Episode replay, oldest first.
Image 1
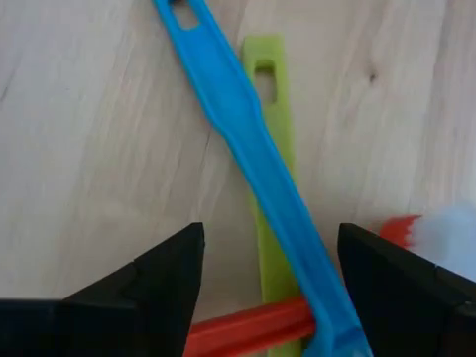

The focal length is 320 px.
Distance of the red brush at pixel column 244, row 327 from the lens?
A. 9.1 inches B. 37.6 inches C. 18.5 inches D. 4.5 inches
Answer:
D. 4.5 inches
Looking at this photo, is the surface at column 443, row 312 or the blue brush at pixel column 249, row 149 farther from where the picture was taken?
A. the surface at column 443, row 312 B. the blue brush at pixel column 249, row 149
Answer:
B. the blue brush at pixel column 249, row 149
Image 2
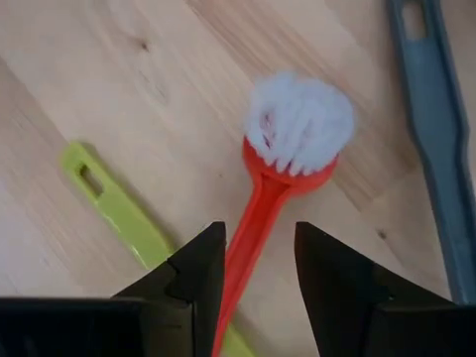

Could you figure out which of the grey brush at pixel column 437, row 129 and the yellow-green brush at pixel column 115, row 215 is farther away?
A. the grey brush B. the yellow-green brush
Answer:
B. the yellow-green brush
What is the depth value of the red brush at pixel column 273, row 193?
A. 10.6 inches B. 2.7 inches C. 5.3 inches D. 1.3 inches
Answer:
C. 5.3 inches
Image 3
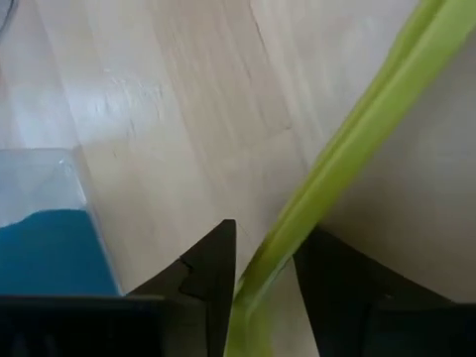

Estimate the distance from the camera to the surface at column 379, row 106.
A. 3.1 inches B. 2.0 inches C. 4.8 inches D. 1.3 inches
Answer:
A. 3.1 inches
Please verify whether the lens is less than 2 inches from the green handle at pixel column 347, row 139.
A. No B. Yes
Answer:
A. No
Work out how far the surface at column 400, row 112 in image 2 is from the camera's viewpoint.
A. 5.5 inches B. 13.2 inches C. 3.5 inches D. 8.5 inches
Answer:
A. 5.5 inches
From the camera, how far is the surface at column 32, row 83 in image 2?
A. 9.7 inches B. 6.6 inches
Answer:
B. 6.6 inches
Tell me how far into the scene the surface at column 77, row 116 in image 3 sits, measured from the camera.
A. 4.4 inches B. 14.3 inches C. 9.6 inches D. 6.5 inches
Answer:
D. 6.5 inches
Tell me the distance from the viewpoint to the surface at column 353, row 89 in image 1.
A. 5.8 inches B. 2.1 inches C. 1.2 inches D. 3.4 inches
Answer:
A. 5.8 inches
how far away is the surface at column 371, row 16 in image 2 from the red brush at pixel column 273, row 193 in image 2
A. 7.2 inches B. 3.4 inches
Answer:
B. 3.4 inches
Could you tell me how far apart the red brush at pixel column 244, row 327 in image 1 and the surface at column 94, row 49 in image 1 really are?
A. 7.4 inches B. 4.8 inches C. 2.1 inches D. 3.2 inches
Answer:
B. 4.8 inches
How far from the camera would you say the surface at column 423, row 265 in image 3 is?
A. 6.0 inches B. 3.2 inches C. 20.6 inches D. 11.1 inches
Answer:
B. 3.2 inches
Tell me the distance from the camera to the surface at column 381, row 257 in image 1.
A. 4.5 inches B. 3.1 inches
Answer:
B. 3.1 inches
